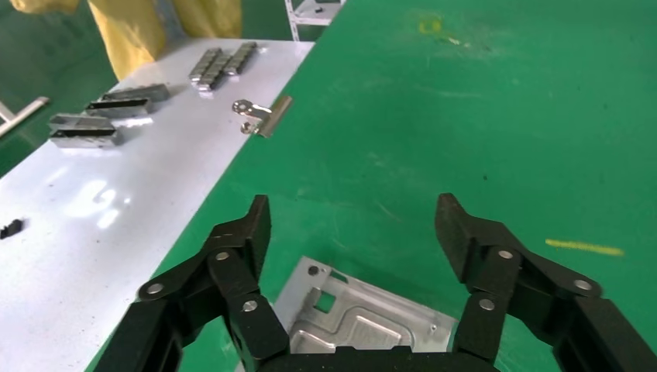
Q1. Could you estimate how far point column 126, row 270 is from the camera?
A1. 17.5 inches.

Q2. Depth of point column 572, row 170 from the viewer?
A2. 12.5 inches.

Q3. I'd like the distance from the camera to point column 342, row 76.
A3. 17.8 inches.

